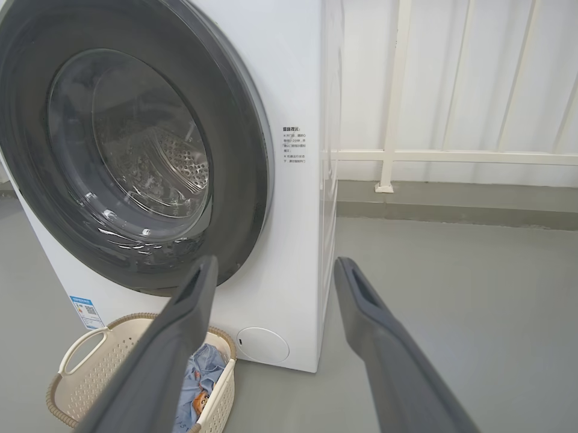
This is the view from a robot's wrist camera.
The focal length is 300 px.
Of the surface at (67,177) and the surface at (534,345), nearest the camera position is the surface at (67,177).
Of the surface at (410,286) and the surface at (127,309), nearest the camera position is the surface at (127,309).
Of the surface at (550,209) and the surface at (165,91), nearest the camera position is the surface at (165,91).
